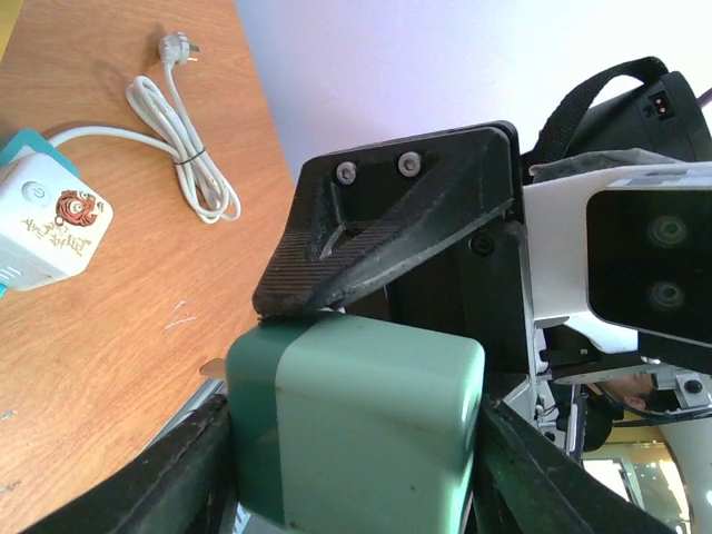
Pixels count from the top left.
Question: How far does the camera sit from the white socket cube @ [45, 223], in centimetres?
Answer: 23.8 centimetres.

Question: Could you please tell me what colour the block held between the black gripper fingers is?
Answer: The block is green.

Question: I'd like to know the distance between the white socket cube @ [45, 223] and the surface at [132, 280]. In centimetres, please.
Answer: 16.7 centimetres.

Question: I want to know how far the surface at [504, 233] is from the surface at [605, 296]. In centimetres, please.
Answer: 3.6 centimetres.

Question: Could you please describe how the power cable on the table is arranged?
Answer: Coiled and tied in a bundle

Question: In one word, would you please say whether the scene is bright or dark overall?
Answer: Bright

